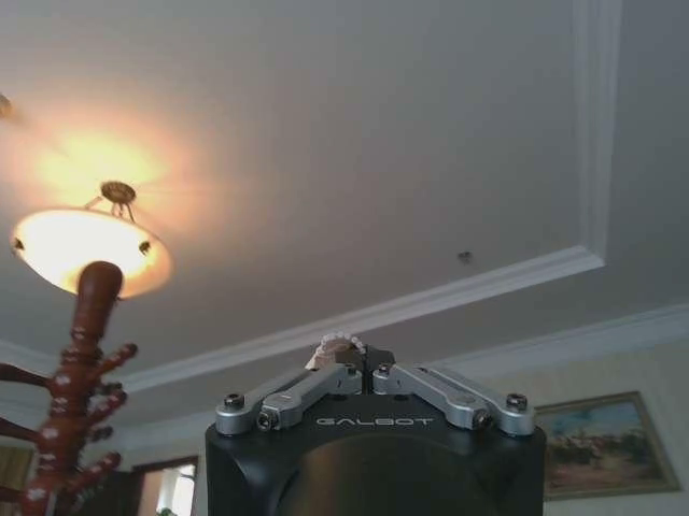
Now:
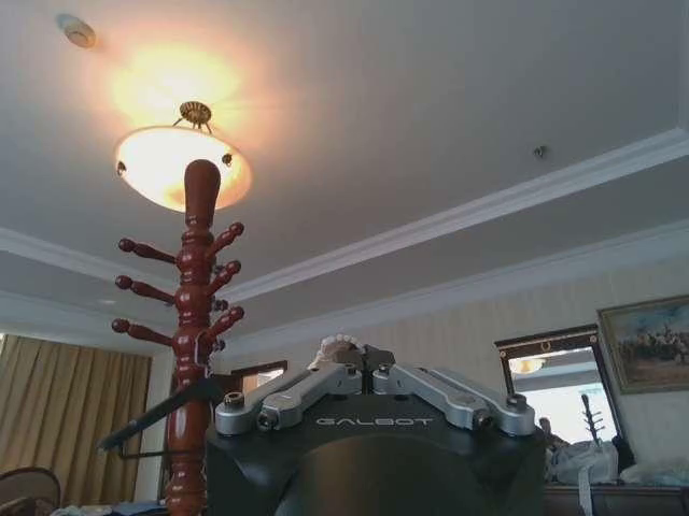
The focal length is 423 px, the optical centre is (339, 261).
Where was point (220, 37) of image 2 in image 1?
[151, 124]
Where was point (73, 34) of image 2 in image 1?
out of view
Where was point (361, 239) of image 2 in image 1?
[288, 328]
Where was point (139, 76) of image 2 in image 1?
[57, 151]
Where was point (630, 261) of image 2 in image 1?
[546, 362]
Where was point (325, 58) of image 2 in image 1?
[260, 155]
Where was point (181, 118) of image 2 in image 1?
[100, 197]
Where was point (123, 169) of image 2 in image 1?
[20, 248]
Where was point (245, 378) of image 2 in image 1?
[148, 475]
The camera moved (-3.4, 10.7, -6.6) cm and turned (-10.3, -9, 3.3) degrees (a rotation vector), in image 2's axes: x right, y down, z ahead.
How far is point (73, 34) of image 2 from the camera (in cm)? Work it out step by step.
Same point in image 1: out of view, so can't triangulate
Depth by eye ≈ 157.3 cm
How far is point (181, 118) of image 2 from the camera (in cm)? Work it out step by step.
Same point in image 1: (100, 197)
Lens distortion: small
With the camera's turn undone = (100, 197) rotated by (10.3, 9, -3.3) degrees = (169, 136)
Shift in y = 136 - 118 = 18 px
Pixels from centre = 136 - 261 = -125 px
Depth = (focal length · move down - pixels from centre · move ahead) / shift = (423 · 10.7 - (-125) · (-6.6)) / 18 = (4526.1 - 825) / 18 = 3701.1 / 18 = 205.6 cm
